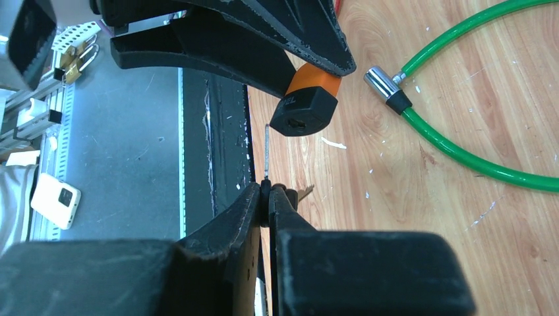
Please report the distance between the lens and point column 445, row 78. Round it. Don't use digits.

twenty-nine centimetres

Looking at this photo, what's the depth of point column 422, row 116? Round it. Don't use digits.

twenty-nine centimetres

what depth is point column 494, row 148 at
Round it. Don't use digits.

twenty-six centimetres

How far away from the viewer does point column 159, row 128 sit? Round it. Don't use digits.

forty-eight centimetres

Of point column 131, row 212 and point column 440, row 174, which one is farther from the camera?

point column 131, row 212

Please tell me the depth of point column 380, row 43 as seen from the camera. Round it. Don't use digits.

thirty-three centimetres

